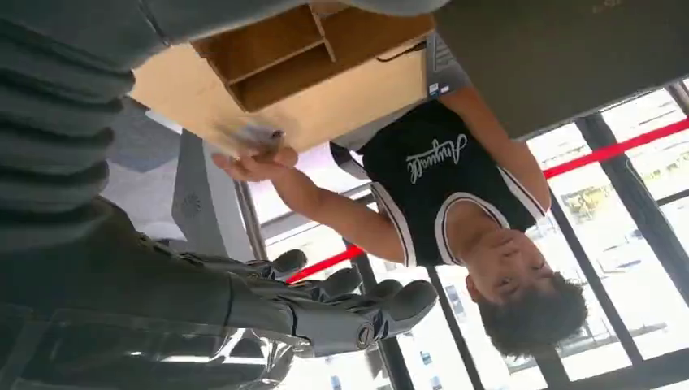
In this picture, how far from the camera is the surface at column 327, row 67? Measure in centimetres. 32.0 centimetres
What's the range from the camera to the surface at column 334, row 363? Measure in centimetres. 313.2 centimetres
As seen in the photo, which lies farther from the camera: the surface at column 430, row 192 or the surface at column 257, row 100? The surface at column 430, row 192
Range to the surface at column 464, row 168? Measure in centimetres. 80.1 centimetres
